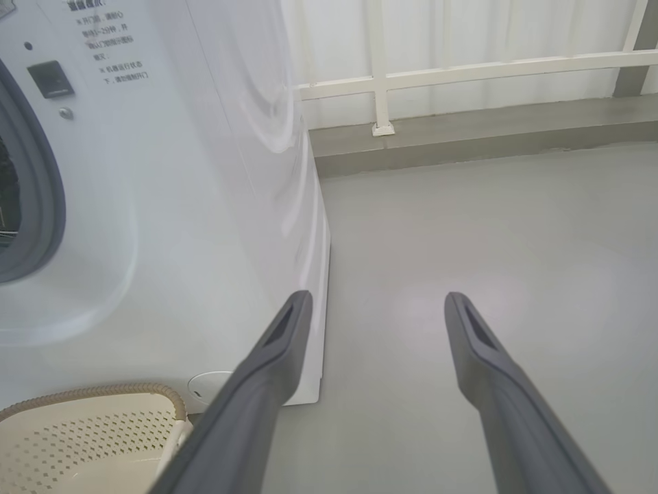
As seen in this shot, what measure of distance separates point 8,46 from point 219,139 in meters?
0.140

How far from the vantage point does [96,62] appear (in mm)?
228

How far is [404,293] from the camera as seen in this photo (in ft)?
2.155

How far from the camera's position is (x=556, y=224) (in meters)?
0.741

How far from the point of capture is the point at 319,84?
1.067 metres

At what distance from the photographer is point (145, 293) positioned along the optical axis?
34.8 cm

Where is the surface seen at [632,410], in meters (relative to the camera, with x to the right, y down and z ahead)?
(0.420, 0.225, 0.397)

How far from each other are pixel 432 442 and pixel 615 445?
9.31 inches

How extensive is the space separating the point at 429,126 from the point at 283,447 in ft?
3.362

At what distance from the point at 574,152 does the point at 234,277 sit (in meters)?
1.115

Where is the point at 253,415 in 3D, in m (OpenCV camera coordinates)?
(-0.015, 0.033, 0.065)

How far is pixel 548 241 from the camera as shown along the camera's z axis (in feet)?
2.288

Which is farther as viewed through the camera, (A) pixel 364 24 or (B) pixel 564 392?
(A) pixel 364 24

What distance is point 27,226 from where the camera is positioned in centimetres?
32.6

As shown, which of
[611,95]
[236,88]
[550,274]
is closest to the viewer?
[236,88]

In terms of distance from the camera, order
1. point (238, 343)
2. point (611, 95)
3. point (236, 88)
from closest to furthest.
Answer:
point (236, 88)
point (238, 343)
point (611, 95)

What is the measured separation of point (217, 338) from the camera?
0.388 metres

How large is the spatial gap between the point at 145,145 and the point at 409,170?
35.93 inches

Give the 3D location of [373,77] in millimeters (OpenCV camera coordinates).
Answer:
(134, -508, 1045)

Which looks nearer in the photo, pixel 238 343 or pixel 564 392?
pixel 238 343

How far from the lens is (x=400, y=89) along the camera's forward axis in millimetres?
1063

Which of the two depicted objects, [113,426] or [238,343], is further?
[113,426]

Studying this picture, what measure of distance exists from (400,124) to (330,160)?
298mm
